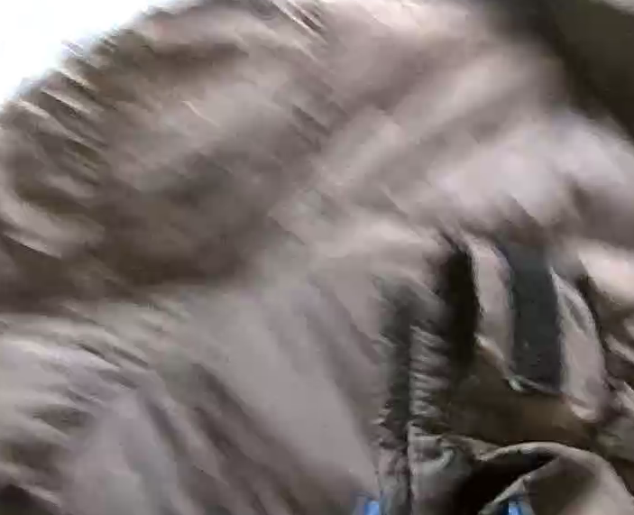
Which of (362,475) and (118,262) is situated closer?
(362,475)

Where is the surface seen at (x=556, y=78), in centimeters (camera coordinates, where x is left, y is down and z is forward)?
(-12.8, -10.7, 28.4)

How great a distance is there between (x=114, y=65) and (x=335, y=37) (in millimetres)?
117

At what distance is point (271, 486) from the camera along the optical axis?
20.6cm

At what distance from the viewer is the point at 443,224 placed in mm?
245

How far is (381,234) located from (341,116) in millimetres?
60

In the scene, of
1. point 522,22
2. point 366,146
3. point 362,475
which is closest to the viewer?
point 362,475

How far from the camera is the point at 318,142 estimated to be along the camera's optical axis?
0.250 metres

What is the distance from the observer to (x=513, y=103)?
0.898 feet

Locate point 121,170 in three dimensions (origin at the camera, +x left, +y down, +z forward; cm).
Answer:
(9.9, -4.6, 26.5)

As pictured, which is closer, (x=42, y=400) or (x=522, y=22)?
(x=42, y=400)

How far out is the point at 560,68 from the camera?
28.8 cm

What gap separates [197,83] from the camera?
0.854ft

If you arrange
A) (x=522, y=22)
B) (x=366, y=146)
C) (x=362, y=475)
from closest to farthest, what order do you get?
(x=362, y=475)
(x=366, y=146)
(x=522, y=22)

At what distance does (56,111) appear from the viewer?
275 millimetres

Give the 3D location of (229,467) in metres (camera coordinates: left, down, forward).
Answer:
(0.037, 0.081, 0.209)

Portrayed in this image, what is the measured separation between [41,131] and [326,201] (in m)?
0.167

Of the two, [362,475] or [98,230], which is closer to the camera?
[362,475]

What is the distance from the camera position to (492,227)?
0.240 m

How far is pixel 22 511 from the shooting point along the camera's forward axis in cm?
21.7

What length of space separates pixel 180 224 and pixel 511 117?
0.560 ft

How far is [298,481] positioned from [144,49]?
22.8 centimetres

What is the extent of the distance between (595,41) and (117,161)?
26.9 centimetres
